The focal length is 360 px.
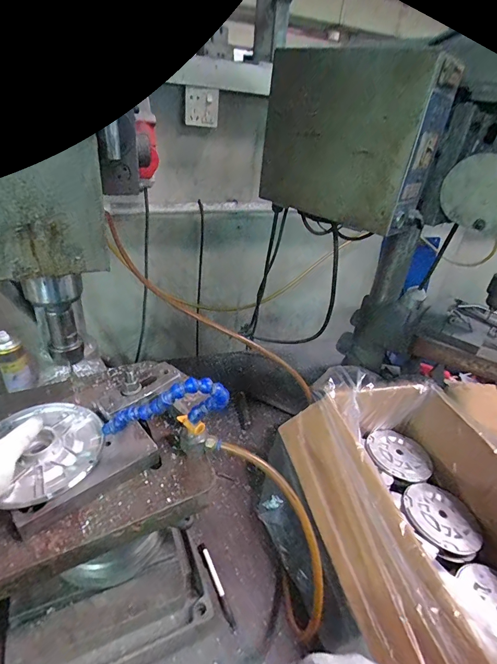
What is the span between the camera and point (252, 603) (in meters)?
0.590

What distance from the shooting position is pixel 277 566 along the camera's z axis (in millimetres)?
629

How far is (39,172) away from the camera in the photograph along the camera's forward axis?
25.0cm

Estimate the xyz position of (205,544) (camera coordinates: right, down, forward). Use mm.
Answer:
(-81, 396, 666)

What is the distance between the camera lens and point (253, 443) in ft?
2.917

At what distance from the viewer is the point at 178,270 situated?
1143 mm

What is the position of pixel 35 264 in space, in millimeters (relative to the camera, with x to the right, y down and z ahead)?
(-164, -52, 274)

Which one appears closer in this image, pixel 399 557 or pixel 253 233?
pixel 399 557

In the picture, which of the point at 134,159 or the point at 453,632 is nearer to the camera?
the point at 134,159

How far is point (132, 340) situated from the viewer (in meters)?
1.187

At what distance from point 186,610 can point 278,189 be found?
0.764 meters

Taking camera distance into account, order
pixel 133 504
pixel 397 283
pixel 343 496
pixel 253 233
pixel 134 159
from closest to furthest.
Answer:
pixel 134 159 → pixel 133 504 → pixel 343 496 → pixel 397 283 → pixel 253 233

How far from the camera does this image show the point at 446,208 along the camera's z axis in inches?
26.51

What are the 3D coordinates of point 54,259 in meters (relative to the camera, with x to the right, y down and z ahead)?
(-0.153, -0.057, 0.279)

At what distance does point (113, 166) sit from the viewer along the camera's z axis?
1.004 feet

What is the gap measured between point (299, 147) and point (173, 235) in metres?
0.518

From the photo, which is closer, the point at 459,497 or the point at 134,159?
the point at 134,159

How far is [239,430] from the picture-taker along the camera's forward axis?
90.3 centimetres

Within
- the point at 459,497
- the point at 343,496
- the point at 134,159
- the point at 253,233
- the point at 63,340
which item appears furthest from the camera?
the point at 253,233

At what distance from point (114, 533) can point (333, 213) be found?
2.017 ft

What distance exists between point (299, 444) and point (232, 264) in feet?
2.300

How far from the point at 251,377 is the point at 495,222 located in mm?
718

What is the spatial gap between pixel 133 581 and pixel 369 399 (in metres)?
0.537
